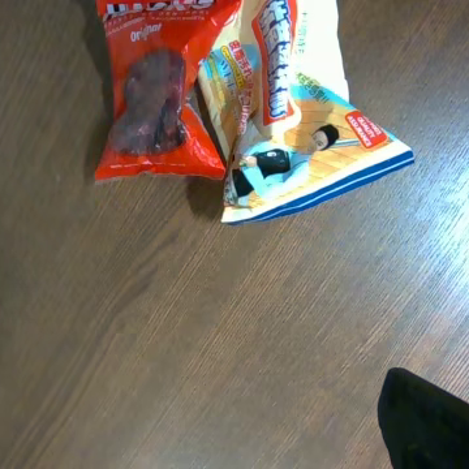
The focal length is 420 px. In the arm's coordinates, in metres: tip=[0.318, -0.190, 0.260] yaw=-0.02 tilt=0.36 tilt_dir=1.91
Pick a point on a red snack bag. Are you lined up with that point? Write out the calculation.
Red snack bag: pixel (162, 33)
Where the gripper would land: (218, 245)
Gap right in the image ≈ -0.039 m
Gap up in the image ≈ 0.153 m
Image right, in the arm's axes = (cos(yaw), sin(yaw)) = (cos(-0.02), sin(-0.02)) = (1.000, -0.020)
Image up, in the arm's axes = (-sin(yaw), cos(yaw)) = (0.020, 1.000)
Move = gap right × image right + gap up × image up = -0.039 × (1.000, -0.020) + 0.153 × (0.020, 1.000) = (-0.036, 0.154) m
New position = tip + move = (0.318, -0.190) + (-0.036, 0.154) = (0.282, -0.036) m
Length of the move = √((-0.036)² + 0.154²) = 0.158 m
Lined up (within 0.02 m)? 0.158 ≥ 0.02, so no
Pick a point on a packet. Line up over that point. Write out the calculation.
Packet: pixel (306, 150)
Where the gripper would land: (218, 245)
Gap right in the image ≈ 0.062 m
Gap up in the image ≈ 0.074 m
Image right, in the arm's axes = (cos(yaw), sin(yaw)) = (cos(-0.02), sin(-0.02)) = (1.000, -0.020)
Image up, in the arm's axes = (-sin(yaw), cos(yaw)) = (0.020, 1.000)
Move = gap right × image right + gap up × image up = 0.062 × (1.000, -0.020) + 0.074 × (0.020, 1.000) = (0.063, 0.073) m
New position = tip + move = (0.318, -0.190) + (0.063, 0.073) = (0.381, -0.117) m
Length of the move = √(0.063² + 0.073²) = 0.096 m
Lined up before moving (within 0.02 m)? 0.096 ≥ 0.02, so no
